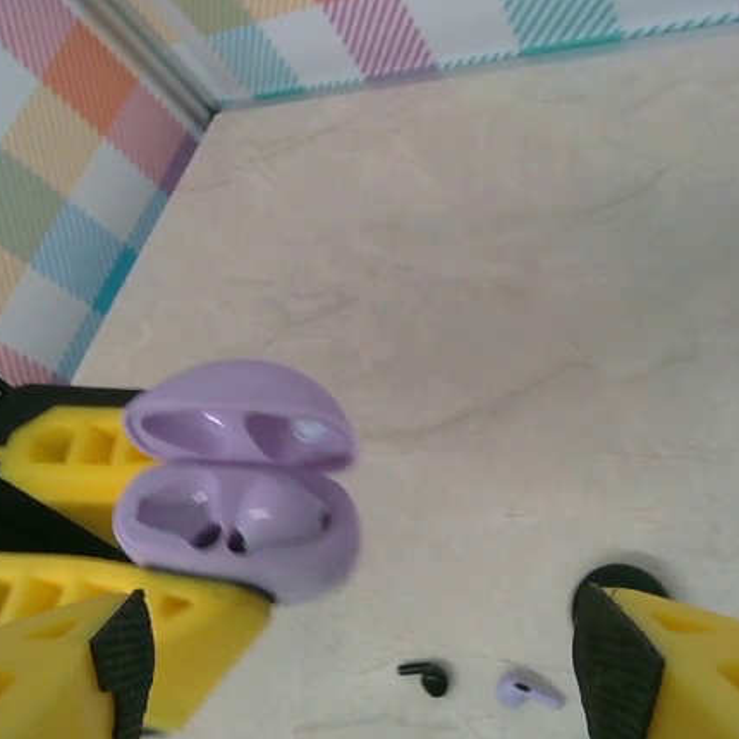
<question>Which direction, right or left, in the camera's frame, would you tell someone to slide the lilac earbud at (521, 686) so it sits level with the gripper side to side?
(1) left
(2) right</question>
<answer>1</answer>
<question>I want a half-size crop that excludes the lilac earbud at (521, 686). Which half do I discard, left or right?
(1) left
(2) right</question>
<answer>2</answer>
